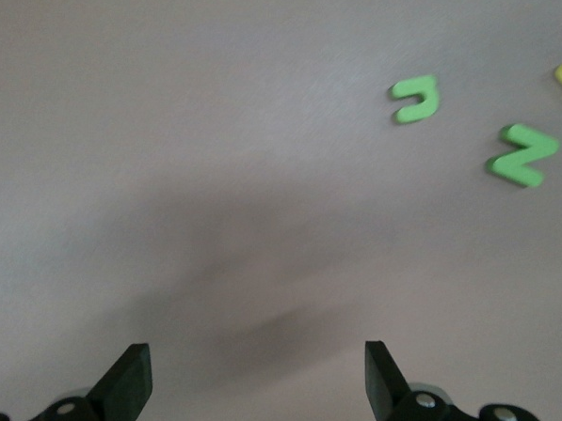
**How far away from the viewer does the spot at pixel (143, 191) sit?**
8.6 inches.

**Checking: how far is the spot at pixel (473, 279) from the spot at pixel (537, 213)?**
2.2 inches.

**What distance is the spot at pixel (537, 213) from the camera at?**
8.9 inches.

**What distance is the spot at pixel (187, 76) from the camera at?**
8.3 inches.

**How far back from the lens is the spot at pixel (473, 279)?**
9.0 inches.

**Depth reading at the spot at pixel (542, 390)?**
9.5 inches.

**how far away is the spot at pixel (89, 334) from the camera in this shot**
9.0 inches.

